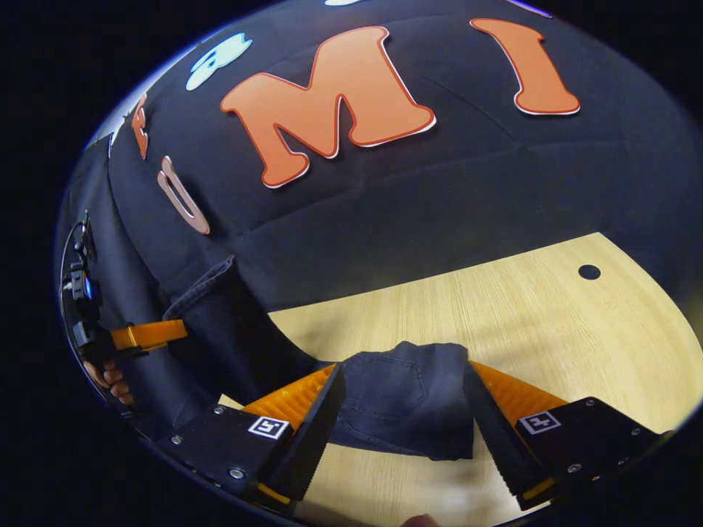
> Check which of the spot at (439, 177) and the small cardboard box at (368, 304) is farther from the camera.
There isn't a small cardboard box in this view.
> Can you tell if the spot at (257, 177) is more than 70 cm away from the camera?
no
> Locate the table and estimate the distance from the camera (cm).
(550, 321), 29.8 cm
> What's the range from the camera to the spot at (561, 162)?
28.8 cm, roughly.
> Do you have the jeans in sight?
yes
